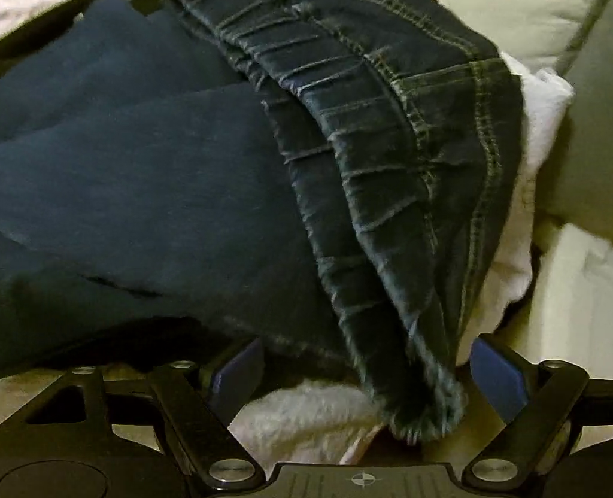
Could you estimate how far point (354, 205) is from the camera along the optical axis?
199 mm

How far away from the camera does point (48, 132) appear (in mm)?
244

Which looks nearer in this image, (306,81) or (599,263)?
(306,81)

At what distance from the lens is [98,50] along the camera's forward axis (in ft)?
0.847

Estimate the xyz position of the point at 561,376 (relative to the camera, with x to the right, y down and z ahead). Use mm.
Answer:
(53, 28, 81)

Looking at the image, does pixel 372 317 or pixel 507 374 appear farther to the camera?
pixel 372 317

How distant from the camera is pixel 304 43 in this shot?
0.735ft

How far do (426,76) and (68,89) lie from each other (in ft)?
0.744

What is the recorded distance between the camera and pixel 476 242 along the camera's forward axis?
0.235 metres

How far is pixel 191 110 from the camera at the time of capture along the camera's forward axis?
233mm

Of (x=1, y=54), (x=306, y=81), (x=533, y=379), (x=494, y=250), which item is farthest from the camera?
(x=1, y=54)

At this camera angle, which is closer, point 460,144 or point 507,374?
point 507,374

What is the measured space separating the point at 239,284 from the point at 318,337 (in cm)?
4.9

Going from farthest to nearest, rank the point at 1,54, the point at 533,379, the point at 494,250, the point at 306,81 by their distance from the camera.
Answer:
1. the point at 1,54
2. the point at 494,250
3. the point at 306,81
4. the point at 533,379

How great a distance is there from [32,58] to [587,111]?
0.415 meters

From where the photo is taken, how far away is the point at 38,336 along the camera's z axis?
21.8 centimetres

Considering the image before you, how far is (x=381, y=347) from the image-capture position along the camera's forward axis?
21.0 centimetres

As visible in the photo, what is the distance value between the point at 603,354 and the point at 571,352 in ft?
0.113

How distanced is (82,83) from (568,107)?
33.8 cm

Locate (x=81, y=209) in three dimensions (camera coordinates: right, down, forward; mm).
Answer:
(-125, -20, 224)

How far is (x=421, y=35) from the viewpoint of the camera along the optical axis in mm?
224

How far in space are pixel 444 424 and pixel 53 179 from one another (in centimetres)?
25.1

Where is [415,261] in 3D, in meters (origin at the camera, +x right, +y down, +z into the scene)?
(0.052, 0.006, 0.209)
